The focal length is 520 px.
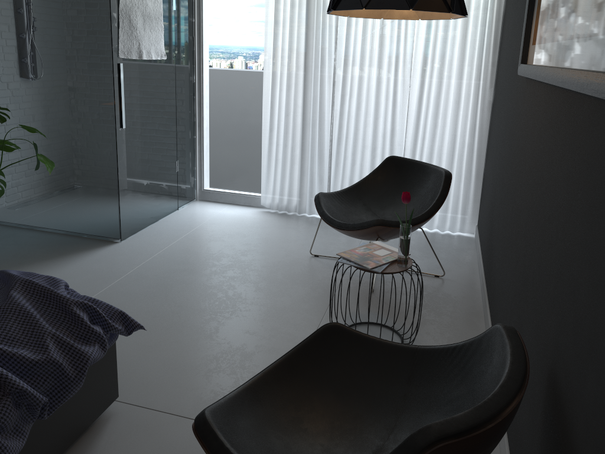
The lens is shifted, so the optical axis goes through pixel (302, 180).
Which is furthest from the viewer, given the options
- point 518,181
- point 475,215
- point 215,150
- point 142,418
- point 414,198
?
point 215,150

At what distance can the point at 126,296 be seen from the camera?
299cm

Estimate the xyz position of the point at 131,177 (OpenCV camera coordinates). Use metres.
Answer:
(-1.26, -0.02, 3.84)

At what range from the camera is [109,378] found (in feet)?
6.58

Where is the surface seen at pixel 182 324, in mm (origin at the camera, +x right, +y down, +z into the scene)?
(-622, 748, 2714)

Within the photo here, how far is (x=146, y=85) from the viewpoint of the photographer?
12.8 feet

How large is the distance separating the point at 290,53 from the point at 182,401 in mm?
2914

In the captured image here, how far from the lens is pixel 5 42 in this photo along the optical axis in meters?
3.68

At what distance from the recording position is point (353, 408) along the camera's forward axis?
1.67 metres

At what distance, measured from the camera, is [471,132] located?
4020mm

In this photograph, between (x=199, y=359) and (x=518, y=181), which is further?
(x=199, y=359)

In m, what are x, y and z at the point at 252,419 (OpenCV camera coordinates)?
(-0.15, 0.70, 1.54)

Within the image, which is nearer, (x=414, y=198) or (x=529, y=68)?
(x=529, y=68)

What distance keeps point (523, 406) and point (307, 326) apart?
1298 mm

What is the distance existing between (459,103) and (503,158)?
1.22 metres

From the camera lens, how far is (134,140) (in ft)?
12.5

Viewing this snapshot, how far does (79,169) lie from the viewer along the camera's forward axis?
12.3 feet

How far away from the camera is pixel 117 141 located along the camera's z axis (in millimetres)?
3623

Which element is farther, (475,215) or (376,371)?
(475,215)

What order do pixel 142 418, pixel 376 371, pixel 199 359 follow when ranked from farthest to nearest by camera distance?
pixel 199 359 → pixel 142 418 → pixel 376 371

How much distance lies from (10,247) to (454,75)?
11.4 feet

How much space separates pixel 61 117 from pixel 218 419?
2.93 meters

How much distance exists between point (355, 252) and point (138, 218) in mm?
2073
